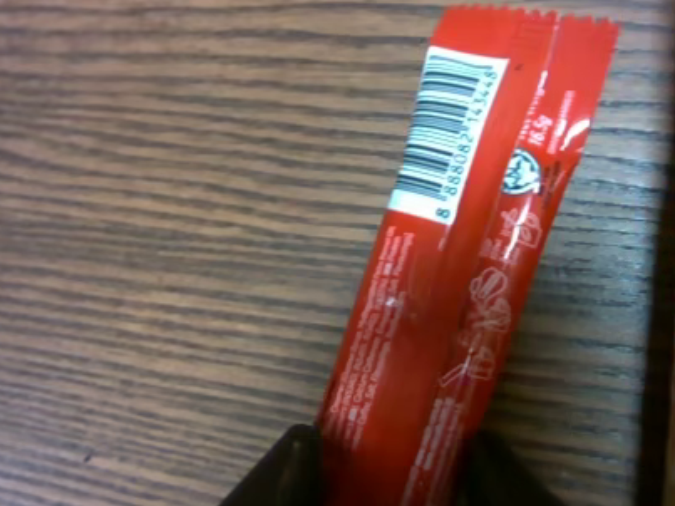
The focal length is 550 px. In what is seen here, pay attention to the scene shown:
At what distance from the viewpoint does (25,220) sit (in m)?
0.140

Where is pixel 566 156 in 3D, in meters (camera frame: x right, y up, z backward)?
(0.037, 0.016, -0.084)

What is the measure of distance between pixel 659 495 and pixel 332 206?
0.081 meters

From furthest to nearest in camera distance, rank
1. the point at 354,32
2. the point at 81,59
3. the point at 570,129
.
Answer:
the point at 81,59 > the point at 354,32 > the point at 570,129

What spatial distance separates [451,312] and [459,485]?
2.9 centimetres

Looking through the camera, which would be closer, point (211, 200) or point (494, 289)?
point (494, 289)

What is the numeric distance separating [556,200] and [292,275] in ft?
0.182

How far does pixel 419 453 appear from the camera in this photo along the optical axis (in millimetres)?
86

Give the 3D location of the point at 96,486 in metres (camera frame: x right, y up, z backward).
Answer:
(-0.052, -0.051, -0.124)

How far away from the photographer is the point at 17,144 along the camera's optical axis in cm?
14.4

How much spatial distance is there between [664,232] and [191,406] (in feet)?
0.329

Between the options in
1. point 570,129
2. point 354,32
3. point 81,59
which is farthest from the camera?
point 81,59

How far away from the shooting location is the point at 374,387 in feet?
0.292

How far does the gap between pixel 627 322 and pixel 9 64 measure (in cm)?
15.9

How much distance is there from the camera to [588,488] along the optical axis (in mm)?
91

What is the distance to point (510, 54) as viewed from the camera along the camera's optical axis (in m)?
0.088

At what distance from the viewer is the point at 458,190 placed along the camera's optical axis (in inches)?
3.46

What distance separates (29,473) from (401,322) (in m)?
0.098

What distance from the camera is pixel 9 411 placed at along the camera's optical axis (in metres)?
0.134

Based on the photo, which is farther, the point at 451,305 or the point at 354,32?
the point at 354,32

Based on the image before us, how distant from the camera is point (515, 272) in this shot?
0.085 metres

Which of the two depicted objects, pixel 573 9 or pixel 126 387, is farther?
pixel 126 387

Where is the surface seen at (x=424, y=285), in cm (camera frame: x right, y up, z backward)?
(1.4, -0.5, -8.8)
